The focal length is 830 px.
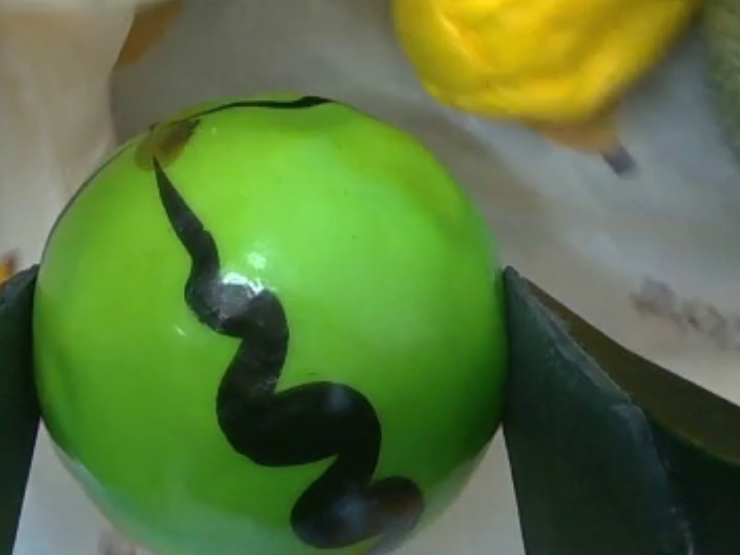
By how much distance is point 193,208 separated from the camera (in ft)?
0.374

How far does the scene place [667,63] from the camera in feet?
0.659

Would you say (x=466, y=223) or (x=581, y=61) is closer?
(x=466, y=223)

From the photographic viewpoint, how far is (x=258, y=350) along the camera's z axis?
109mm

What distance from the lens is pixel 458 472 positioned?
0.130 m

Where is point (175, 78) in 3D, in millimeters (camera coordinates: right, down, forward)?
(-48, -49, 197)

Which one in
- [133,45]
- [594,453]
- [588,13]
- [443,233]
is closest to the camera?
[594,453]

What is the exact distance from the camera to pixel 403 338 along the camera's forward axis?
116 millimetres

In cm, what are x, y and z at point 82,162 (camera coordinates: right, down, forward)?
(-7.0, -2.8, 19.5)

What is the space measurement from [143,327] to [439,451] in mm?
46

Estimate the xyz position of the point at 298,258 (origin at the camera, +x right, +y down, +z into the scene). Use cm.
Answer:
(-1.0, -0.3, 11.3)

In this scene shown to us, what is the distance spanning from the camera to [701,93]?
0.202 meters

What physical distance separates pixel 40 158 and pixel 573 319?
0.135 meters

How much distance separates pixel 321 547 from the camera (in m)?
0.123

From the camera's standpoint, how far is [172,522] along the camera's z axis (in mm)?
119

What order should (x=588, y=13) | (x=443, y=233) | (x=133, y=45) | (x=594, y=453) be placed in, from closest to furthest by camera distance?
(x=594, y=453) → (x=443, y=233) → (x=588, y=13) → (x=133, y=45)

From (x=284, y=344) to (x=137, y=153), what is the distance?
4.0 cm

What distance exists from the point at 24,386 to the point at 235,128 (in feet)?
0.175

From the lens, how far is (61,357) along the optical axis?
118 millimetres

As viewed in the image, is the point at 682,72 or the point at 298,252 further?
the point at 682,72

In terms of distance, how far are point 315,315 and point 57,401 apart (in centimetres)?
4.2

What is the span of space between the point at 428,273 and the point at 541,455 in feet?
0.100

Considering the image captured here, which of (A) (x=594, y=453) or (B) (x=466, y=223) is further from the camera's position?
(B) (x=466, y=223)
